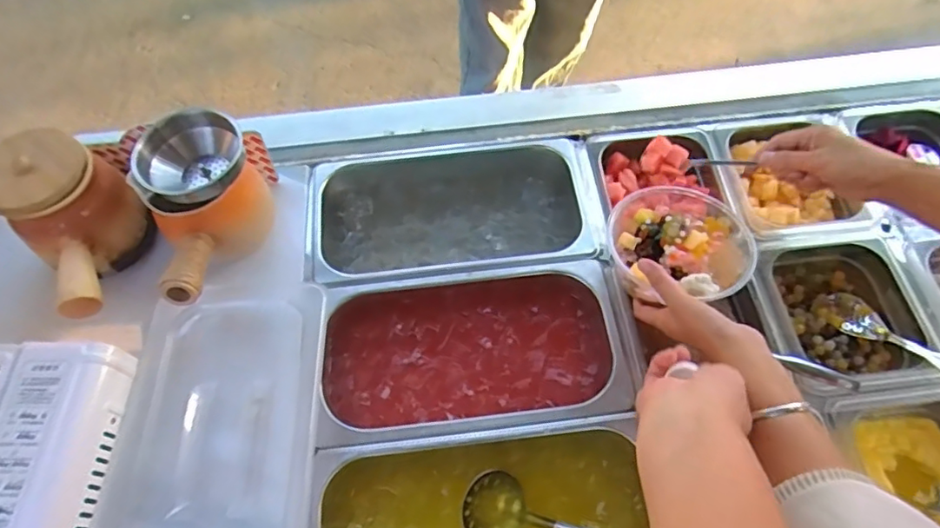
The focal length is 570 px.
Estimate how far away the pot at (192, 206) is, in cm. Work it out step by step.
Edges: (150, 127), (199, 295)
True size ~ 18.2 cm
Size in the image = sqrt((199 - 150)**2 + (295 - 127)**2) = 175 px
Depth = focal length * true size / size in the image = 570 * 18.2 / 175 = 59.3 cm
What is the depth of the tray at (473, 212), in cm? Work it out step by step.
Edges: (311, 226), (582, 194)
True size ~ 34.2 cm
Size in the image = sqrt((582 - 311)**2 + (226 - 194)**2) = 273 px
Depth = focal length * true size / size in the image = 570 * 34.2 / 273 = 71.4 cm
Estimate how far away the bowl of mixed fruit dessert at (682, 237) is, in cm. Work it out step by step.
Edges: (608, 245), (756, 245)
True size ~ 15.8 cm
Size in the image = 756 - 608 = 148 px
Depth = focal length * true size / size in the image = 570 * 15.8 / 148 = 60.9 cm
